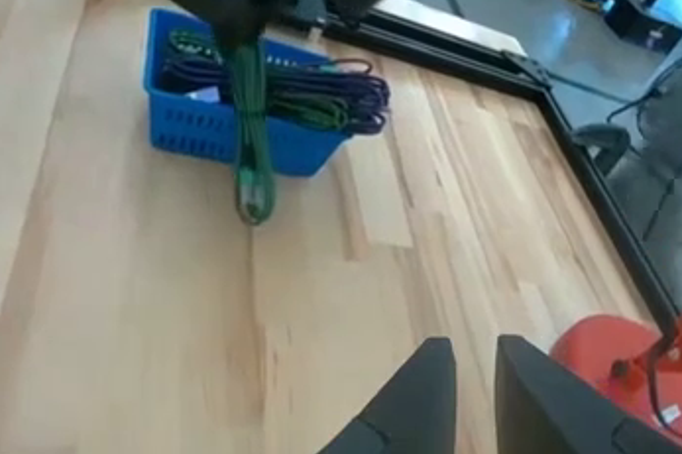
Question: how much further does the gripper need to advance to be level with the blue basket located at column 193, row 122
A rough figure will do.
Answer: Something like 14 in.

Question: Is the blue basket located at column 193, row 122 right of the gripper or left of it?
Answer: Left, that's it.

